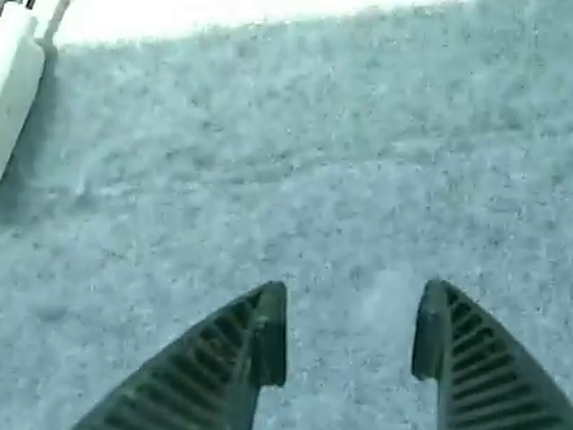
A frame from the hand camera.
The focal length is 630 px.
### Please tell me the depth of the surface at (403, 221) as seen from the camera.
21.3 cm.

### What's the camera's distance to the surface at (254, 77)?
21.9 cm.

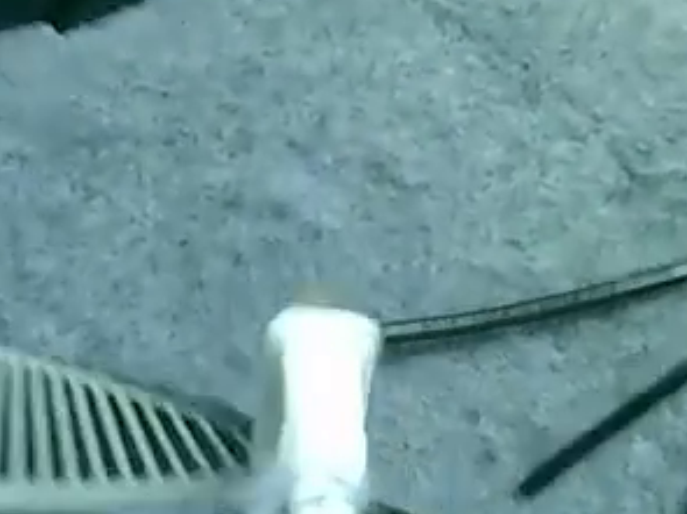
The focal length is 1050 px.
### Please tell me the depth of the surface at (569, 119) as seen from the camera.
25.6 cm.

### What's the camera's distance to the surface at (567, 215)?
24.8 cm.

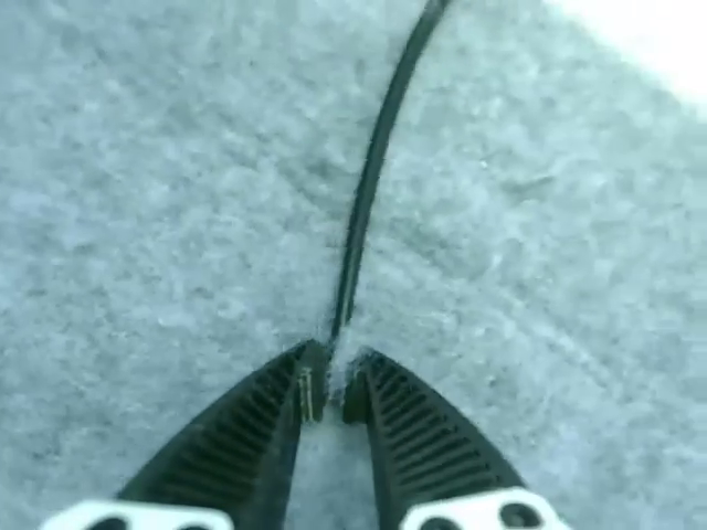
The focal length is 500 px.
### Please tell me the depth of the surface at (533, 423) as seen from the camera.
11.7 cm.

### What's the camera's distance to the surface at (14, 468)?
11.5 cm.

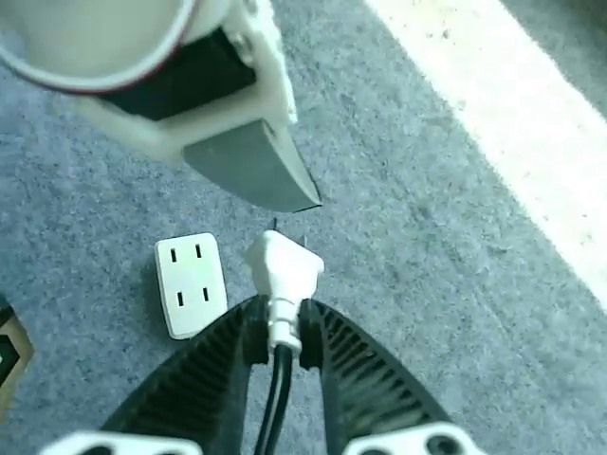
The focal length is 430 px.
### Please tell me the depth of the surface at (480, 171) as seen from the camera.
26.6 cm.

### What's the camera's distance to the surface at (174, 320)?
20.0 cm.

